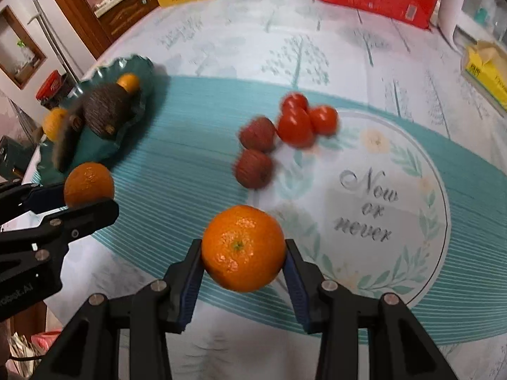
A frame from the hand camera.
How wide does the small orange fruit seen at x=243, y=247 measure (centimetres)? 4.2 centimetres
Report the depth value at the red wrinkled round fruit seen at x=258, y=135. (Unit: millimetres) 169 millimetres
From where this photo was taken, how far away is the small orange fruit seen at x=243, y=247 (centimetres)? 9.7 centimetres
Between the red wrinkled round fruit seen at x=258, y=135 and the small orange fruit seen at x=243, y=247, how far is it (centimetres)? 10.1 centimetres
